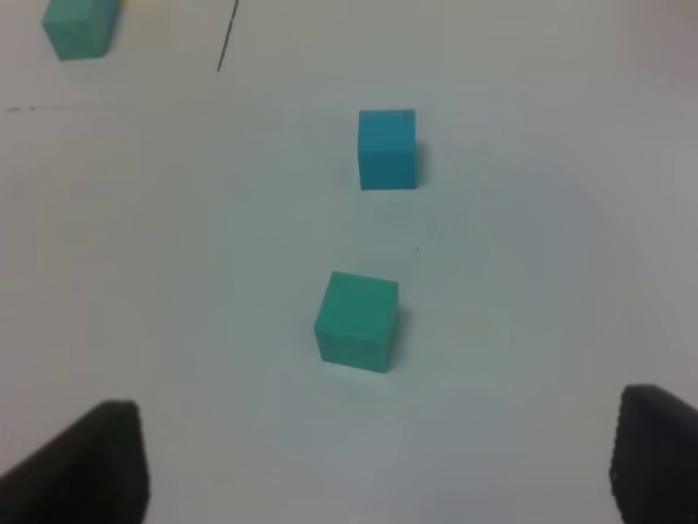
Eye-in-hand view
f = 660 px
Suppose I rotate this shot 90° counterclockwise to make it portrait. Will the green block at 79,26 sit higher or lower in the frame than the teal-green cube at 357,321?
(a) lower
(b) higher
(a)
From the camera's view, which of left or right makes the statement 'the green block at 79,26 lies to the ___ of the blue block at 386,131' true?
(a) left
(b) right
(a)
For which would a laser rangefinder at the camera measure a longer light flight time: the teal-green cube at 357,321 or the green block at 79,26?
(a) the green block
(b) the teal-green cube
(a)
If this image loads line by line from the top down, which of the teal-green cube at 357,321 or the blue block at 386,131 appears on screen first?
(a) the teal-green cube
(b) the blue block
(b)
